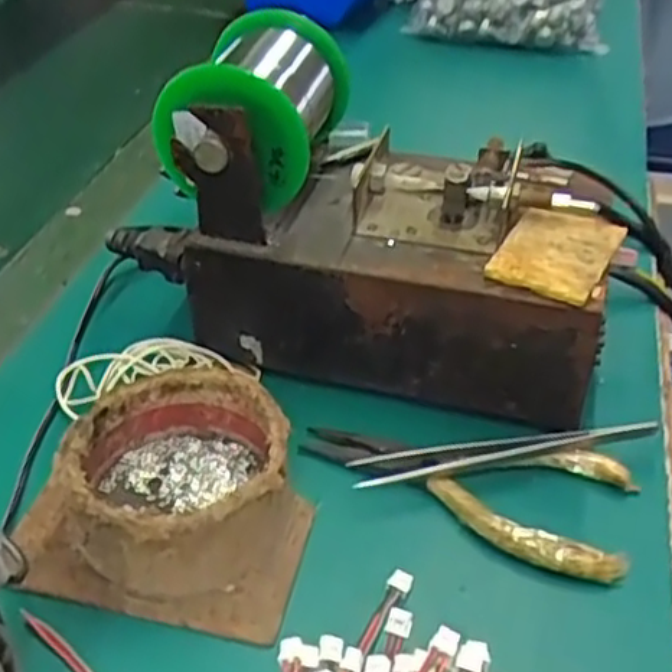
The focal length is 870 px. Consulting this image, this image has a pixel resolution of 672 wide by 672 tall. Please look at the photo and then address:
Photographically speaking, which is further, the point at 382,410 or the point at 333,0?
the point at 333,0

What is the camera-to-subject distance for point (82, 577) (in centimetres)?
32.3

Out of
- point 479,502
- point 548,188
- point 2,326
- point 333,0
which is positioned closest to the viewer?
point 479,502

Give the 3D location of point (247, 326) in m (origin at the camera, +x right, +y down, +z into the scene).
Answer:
(-0.040, -0.004, 0.398)

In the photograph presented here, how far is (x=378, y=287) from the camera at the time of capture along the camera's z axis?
0.364m

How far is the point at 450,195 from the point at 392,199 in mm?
29

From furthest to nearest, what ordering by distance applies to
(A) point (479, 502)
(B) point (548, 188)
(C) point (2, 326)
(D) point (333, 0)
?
(D) point (333, 0) → (C) point (2, 326) → (B) point (548, 188) → (A) point (479, 502)

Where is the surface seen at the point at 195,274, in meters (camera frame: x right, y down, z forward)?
(-0.063, -0.027, 0.389)

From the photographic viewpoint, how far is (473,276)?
0.358 meters

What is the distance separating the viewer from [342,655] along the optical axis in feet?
0.946

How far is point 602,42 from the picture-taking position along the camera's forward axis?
73.3cm

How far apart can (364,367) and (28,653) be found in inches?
6.96

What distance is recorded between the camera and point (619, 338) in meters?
0.483

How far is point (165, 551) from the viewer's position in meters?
0.301

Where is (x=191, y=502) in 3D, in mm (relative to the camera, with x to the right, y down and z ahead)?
(-57, 65, 346)

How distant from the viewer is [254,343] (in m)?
0.404

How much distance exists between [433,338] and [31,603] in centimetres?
18.7

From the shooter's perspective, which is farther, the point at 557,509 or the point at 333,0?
the point at 333,0

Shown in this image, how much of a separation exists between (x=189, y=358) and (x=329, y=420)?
74 mm

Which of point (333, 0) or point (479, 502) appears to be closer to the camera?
point (479, 502)

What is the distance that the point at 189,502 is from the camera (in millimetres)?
347

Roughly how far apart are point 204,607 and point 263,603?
2.1 cm

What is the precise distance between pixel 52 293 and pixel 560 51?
48.8 centimetres
